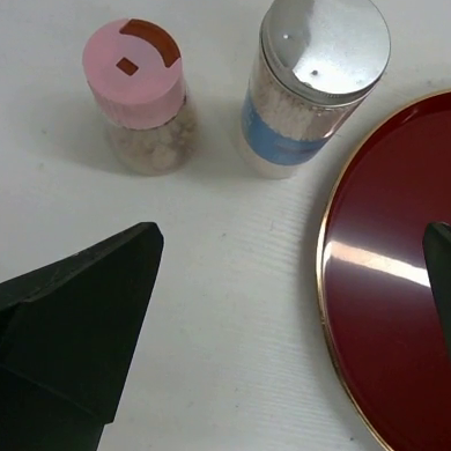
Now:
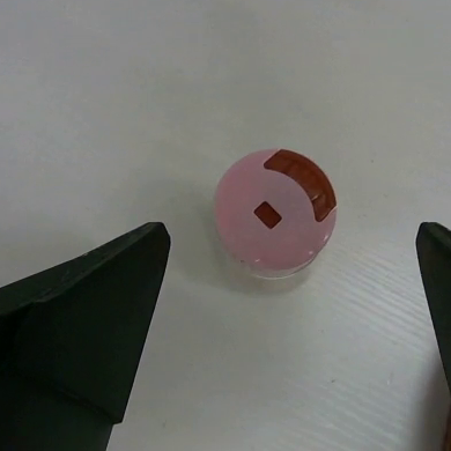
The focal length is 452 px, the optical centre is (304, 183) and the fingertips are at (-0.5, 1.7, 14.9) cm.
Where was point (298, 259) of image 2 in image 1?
[158, 97]
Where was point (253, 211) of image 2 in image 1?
[115, 65]
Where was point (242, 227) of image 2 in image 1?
[108, 78]
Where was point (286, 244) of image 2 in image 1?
[145, 86]
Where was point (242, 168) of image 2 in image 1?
[101, 35]
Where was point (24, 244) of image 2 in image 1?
out of view
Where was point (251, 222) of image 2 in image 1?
[114, 73]
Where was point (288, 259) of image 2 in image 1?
[150, 97]
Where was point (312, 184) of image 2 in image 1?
[160, 42]
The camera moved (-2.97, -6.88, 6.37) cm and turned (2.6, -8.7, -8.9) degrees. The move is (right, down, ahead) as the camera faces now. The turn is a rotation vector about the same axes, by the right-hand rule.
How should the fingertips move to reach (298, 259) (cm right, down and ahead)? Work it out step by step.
Match in image 1: (158, 97)
Lens distortion: small
Corrected for the turn = (158, 97) rotated by (-2.6, 8.7, 8.9) degrees = (244, 105)
Disparity in y = 105 - 259 = -154 px
Pixels from centre = 105 - 183 = -78 px
Depth = (focal length * move down - pixels from centre * move ahead) / disparity = (452 * (-6.88) - (-78) * 6.37) / (-154) = (-3109.76 - (-496.86)) / (-154) = -2612.9 / (-154) = 17.0 cm
Right of the camera = (x - centre x) * depth / focal length = (298 - 304) * 17.0 / 452 = -0.2 cm
Down from the camera = (y - centre y) * depth / focal length = (259 - 183) * 17.0 / 452 = 2.9 cm
Offset = (right, down, depth) - fingertips = (-0.2, 2.9, 17.0) - (-0.5, 1.7, 14.9) = (0.3, 1.2, 2.1) cm
Between the fingers? no
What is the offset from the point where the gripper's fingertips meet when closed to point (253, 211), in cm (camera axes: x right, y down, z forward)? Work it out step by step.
Match in image 1: (115, 65)
Lens distortion: small
Corrected for the turn = (115, 65) rotated by (-2.6, 8.7, 8.9) degrees = (210, 71)
Disparity in y = 71 - 211 = -140 px
Pixels from centre = 71 - 183 = -112 px
Depth = (focal length * move down - pixels from centre * move ahead) / disparity = (452 * (-6.88) - (-112) * 6.37) / (-140) = (-3109.76 - (-713.44)) / (-140) = -2396.32 / (-140) = 17.1 cm
Right of the camera = (x - centre x) * depth / focal length = (253 - 304) * 17.1 / 452 = -1.9 cm
Down from the camera = (y - centre y) * depth / focal length = (211 - 183) * 17.1 / 452 = 1.1 cm
Offset = (right, down, depth) - fingertips = (-1.9, 1.1, 17.1) - (-0.5, 1.7, 14.9) = (-1.4, -0.6, 2.2) cm
Between the fingers? no
